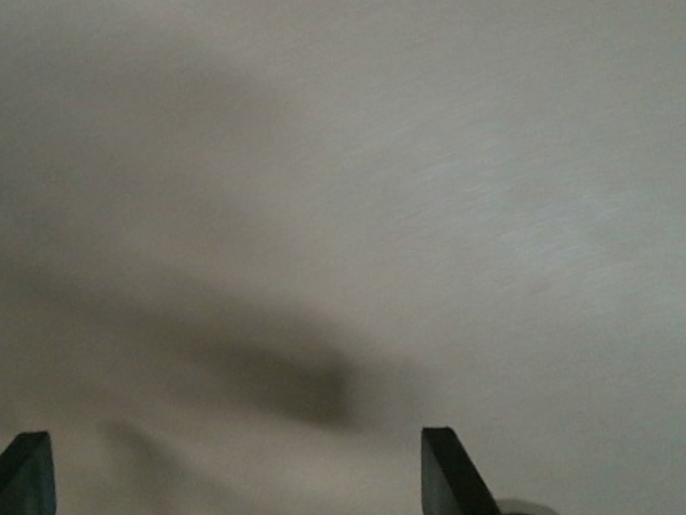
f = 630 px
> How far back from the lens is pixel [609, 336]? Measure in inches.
7.4in.
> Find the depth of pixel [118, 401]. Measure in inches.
6.8in.
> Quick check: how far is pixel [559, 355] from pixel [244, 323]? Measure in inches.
3.5in.
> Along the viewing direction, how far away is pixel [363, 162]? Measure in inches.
6.6in.
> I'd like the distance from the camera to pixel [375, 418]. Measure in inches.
7.2in.
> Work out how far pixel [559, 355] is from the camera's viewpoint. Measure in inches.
7.4in.
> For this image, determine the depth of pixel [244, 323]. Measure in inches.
6.8in.
